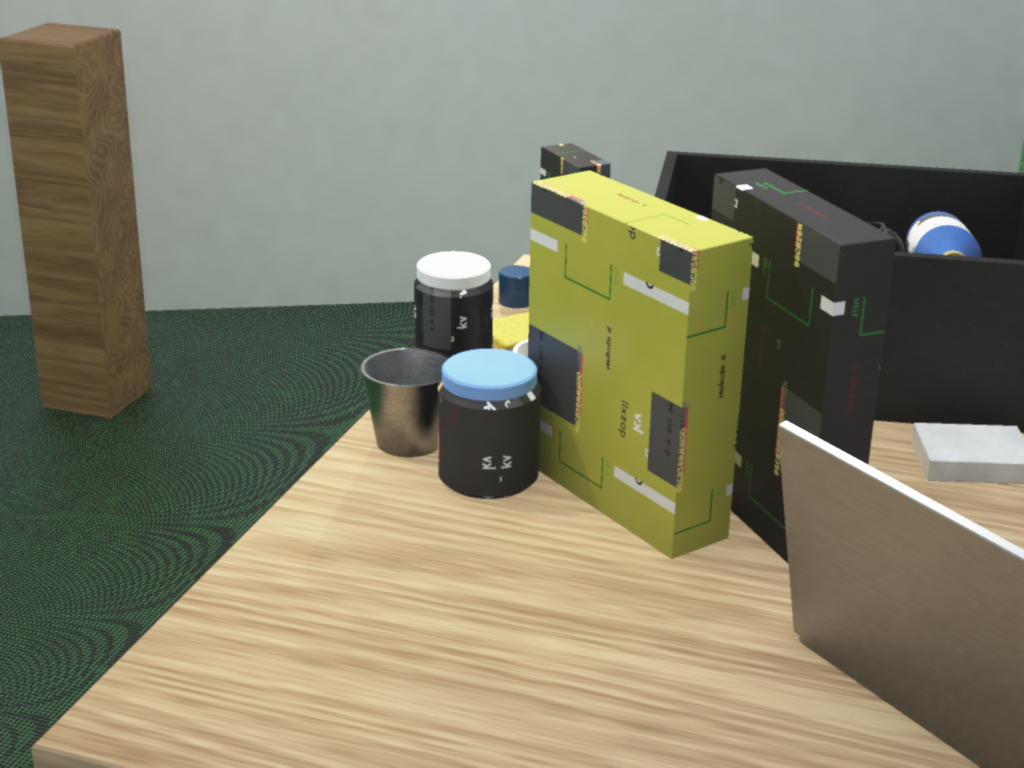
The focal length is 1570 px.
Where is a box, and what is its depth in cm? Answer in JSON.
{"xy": [638, 355], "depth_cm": 125.0}
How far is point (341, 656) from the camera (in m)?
1.15
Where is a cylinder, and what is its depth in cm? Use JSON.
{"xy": [514, 286], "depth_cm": 175.9}
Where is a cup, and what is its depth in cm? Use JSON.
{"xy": [404, 405], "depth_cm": 140.2}
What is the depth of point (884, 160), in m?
4.24
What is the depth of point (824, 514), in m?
1.07
